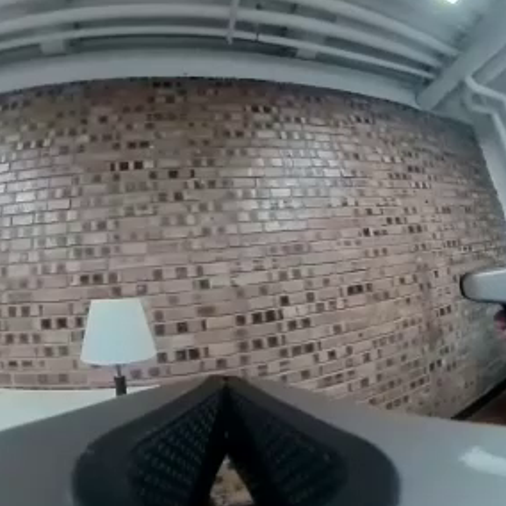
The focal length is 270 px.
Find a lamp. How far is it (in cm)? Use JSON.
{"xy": [118, 332], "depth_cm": 66.9}
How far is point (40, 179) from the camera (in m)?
1.17
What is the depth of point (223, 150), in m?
1.36
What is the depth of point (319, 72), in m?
1.64
